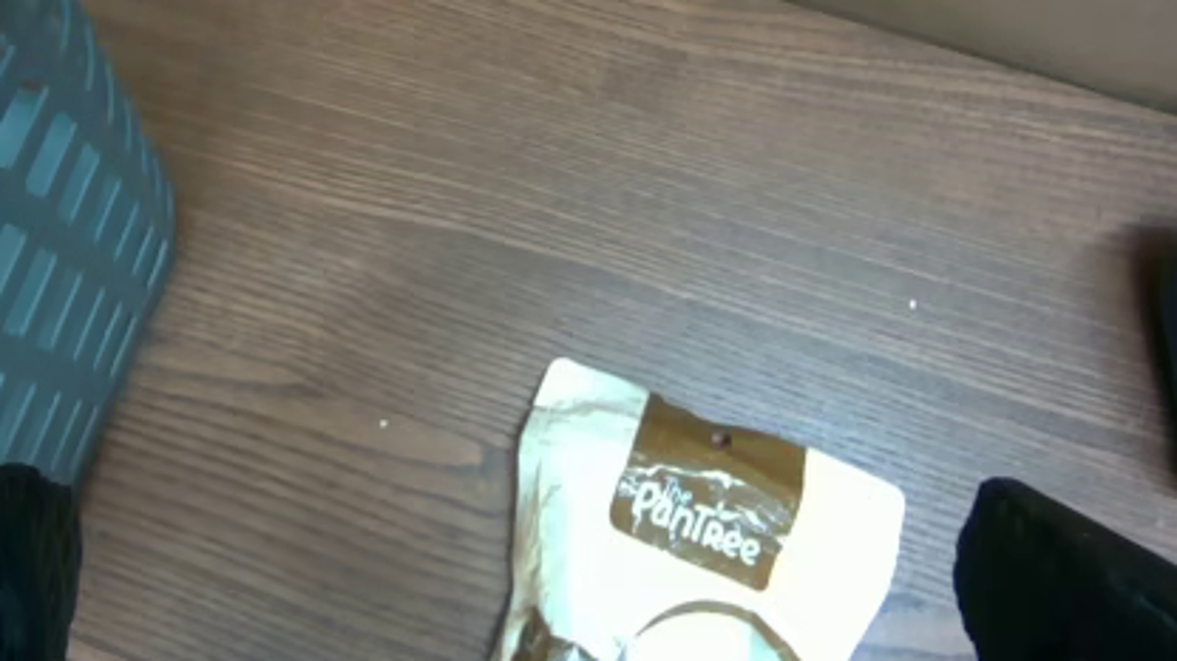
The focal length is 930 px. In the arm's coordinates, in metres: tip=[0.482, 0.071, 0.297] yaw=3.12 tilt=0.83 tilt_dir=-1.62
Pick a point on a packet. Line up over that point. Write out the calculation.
Packet: pixel (704, 543)
Where the gripper would land: (479, 551)
Gap right in the picture: about 0.089 m
Gap up in the picture: about 0.003 m
Picture right, in the arm's axes = (cos(yaw), sin(yaw)) = (cos(3.12), sin(3.12)) = (-1.000, 0.022)
Picture up, in the arm's axes = (-sin(yaw), cos(yaw)) = (-0.022, -1.000)
Move = gap right * picture right + gap up * picture up = 0.089 * (-1.000, 0.022) + 0.003 * (-0.022, -1.000) = (-0.089, -0.001) m
Goal = tip + move = (0.482, 0.071) + (-0.089, -0.001) = (0.393, 0.070) m
Distance to move = sqrt((-0.089)^2 + (-0.001)^2) = 0.089 m
Lined up already (within 0.02 m)? 0.089 >= 0.02, so no
